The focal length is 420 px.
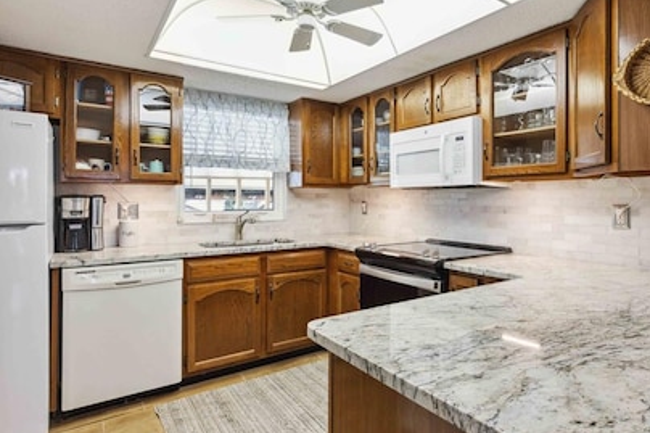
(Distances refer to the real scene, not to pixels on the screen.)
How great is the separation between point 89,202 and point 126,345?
37.9 inches

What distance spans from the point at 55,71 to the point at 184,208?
1252mm

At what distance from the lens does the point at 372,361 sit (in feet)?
2.92

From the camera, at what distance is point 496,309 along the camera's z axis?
4.13 feet

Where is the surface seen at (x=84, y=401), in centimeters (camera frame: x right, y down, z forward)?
(-132, 103, 260)

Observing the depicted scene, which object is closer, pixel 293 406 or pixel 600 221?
pixel 600 221

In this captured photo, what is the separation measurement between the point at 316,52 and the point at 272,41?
0.32 m

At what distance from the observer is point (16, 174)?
7.34 ft

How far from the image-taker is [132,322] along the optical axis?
273 cm

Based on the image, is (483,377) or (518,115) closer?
(483,377)

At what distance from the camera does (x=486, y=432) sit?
619 mm

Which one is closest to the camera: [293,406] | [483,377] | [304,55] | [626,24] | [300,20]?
[483,377]

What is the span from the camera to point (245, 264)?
3.11 meters

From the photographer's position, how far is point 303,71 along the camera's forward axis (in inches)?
124

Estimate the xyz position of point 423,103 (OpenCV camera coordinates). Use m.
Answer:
(0.71, -0.80, 2.89)

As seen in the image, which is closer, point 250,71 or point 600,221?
point 600,221

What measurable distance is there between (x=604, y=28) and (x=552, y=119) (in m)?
0.60

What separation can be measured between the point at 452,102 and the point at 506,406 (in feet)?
7.69

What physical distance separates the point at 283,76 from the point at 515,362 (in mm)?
2702

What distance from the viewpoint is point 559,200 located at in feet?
7.86

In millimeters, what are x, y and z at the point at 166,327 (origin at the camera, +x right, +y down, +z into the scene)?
(-969, 687, 2827)

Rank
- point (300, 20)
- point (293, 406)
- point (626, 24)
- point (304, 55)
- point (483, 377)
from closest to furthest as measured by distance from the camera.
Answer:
point (483, 377) → point (626, 24) → point (300, 20) → point (293, 406) → point (304, 55)

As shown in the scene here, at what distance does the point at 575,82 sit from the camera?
6.26 ft
